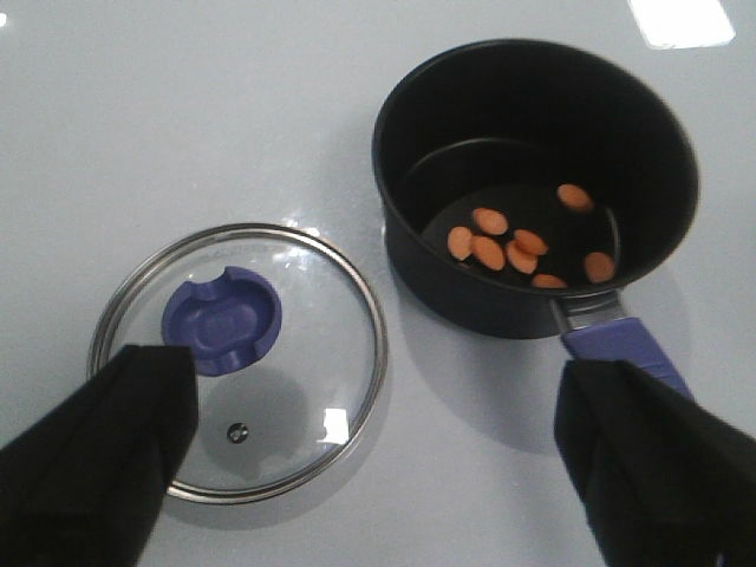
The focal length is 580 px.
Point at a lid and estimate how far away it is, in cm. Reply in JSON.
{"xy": [279, 319], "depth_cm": 30.0}
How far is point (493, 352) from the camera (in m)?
0.350
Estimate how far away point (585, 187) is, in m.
0.395
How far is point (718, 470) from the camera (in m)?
0.071
